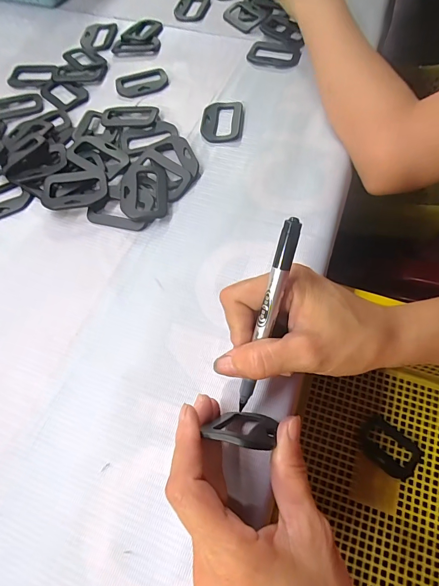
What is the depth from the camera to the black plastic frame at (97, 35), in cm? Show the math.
Edge pixels: (80, 37), (115, 37)
Actual size parallel to the image plane ≈ 4.6 cm
Apparent size = 115 − 80 = 35 px
Focal length ≈ 350 px
Distance from the camera = focal length × actual size ÷ apparent size = 350 × 4.6 ÷ 35 = 46.0 cm
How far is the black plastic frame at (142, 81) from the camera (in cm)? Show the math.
Edge pixels: (116, 90), (168, 77)
Actual size parallel to the image plane ≈ 6.3 cm
Apparent size = √((168 − 116)² + (90 − 77)²) = 54 px
Distance from the camera = focal length × actual size ÷ apparent size = 350 × 6.3 ÷ 54 = 40.8 cm
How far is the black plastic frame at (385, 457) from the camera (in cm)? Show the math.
Edge pixels: (361, 426), (415, 469)
Actual size parallel to the image plane ≈ 7.3 cm
Apparent size = √((415 − 361)² + (469 − 426)²) = 69 px
Distance from the camera = focal length × actual size ÷ apparent size = 350 × 7.3 ÷ 69 = 37.0 cm
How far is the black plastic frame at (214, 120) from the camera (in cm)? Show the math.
Edge pixels: (201, 122), (243, 122)
Actual size parallel to the image plane ≈ 4.5 cm
Apparent size = 243 − 201 = 42 px
Distance from the camera = focal length × actual size ÷ apparent size = 350 × 4.5 ÷ 42 = 37.5 cm
